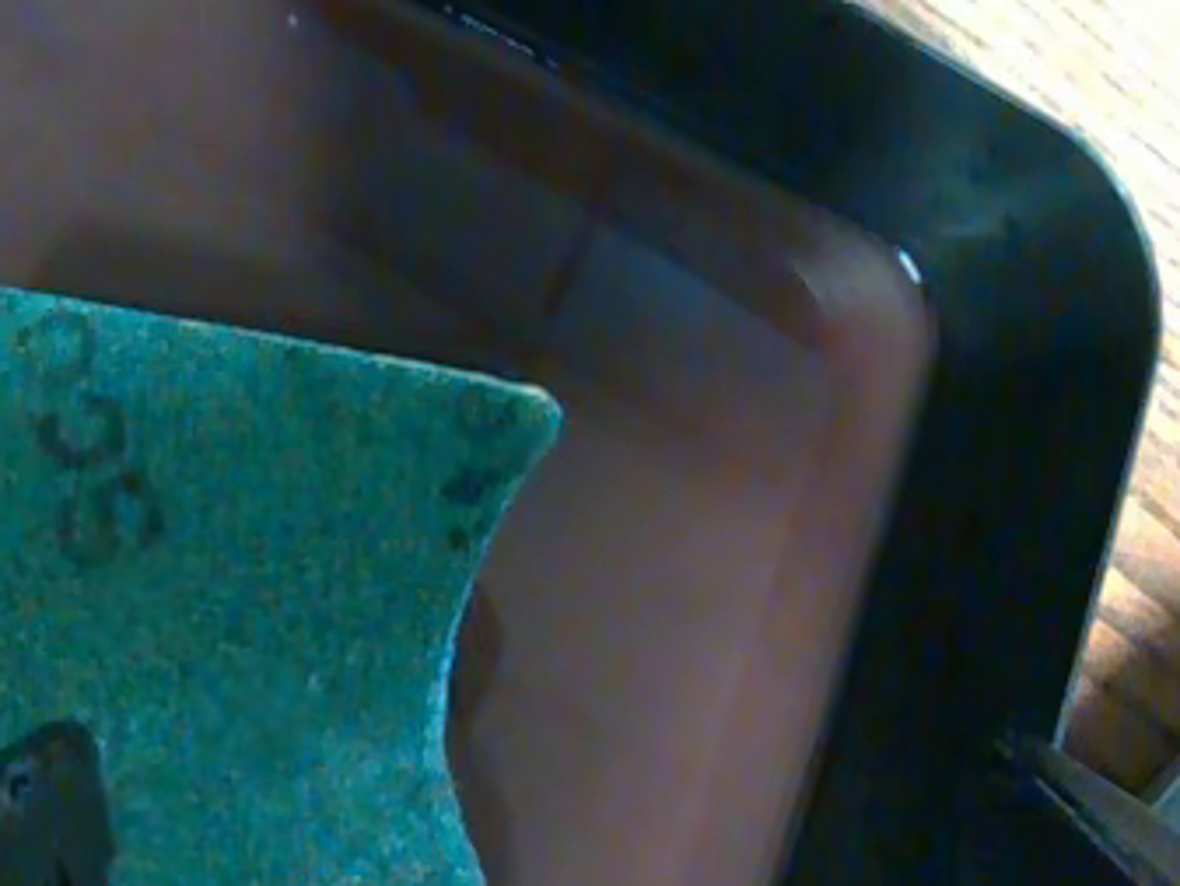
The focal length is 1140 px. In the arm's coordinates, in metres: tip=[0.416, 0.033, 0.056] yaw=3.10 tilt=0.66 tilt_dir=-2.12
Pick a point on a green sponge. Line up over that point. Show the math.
Green sponge: pixel (215, 628)
Spot straight below the gripper: (410, 713)
Error right in the picture ≈ -0.022 m
Error up in the picture ≈ 0.010 m
Picture right, in the arm's axes = (cos(yaw), sin(yaw)) = (cos(3.10), sin(3.10)) = (-0.999, 0.042)
Picture up, in the arm's axes = (-sin(yaw), cos(yaw)) = (-0.042, -0.999)
Move = error right × picture right + error up × picture up = -0.022 × (-0.999, 0.042) + 0.010 × (-0.042, -0.999) = (0.022, -0.011) m
Target = tip + move = (0.416, 0.033) + (0.022, -0.011) = (0.438, 0.022) m
Distance to move = √(0.022² + (-0.011)²) = 0.025 m
Lined up before the move (within 0.02 m)? 0.025 ≥ 0.02, so no
